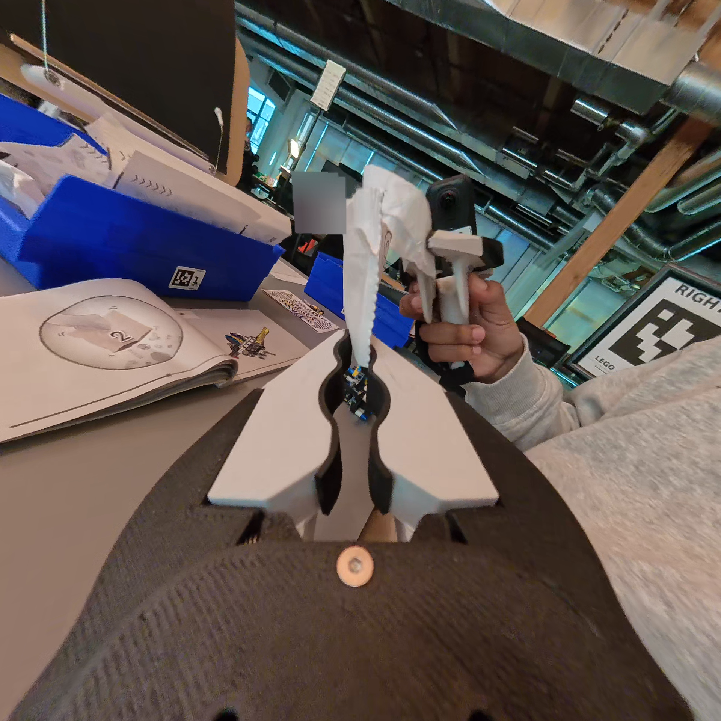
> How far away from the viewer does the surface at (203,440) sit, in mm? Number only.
78
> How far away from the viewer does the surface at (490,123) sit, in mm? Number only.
4181
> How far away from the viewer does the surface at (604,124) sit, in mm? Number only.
2362
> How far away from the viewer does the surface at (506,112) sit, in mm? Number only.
3894
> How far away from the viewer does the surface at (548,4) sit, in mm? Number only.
1994
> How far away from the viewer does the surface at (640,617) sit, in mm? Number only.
141
